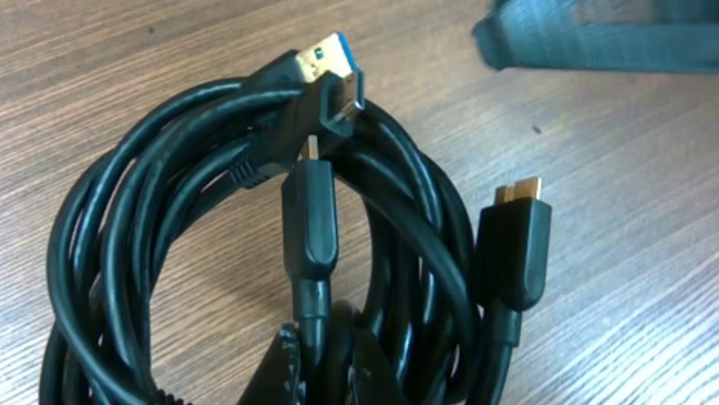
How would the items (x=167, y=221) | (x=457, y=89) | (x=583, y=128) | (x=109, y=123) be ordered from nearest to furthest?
(x=167, y=221), (x=109, y=123), (x=457, y=89), (x=583, y=128)

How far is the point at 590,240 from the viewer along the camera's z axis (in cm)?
32.6

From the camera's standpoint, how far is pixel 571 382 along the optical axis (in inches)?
12.00

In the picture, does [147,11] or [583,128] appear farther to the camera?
[583,128]

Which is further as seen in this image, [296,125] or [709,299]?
[709,299]

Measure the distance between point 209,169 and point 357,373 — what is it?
0.073 metres

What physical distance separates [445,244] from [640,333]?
26.9cm

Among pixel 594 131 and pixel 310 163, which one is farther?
pixel 594 131

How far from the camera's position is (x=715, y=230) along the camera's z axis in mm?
358

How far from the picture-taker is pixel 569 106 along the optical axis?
1.113 ft

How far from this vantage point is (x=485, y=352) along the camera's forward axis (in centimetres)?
10.8

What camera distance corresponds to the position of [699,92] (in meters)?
0.377

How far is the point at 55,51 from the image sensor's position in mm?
246

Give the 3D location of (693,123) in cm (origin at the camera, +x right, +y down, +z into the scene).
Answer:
(24.1, -5.7, 36.9)

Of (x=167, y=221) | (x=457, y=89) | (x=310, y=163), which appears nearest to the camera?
(x=310, y=163)

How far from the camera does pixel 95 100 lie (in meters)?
0.249

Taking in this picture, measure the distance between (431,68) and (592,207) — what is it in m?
0.138

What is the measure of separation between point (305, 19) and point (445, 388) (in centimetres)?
23.9

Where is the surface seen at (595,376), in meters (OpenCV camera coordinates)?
(0.141, 0.104, 0.310)

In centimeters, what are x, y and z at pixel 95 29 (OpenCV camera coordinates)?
(-14.2, -9.3, 25.4)

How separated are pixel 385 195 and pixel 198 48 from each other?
0.202 m

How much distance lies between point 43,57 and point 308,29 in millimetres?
145

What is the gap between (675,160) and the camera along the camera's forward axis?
35.9 centimetres
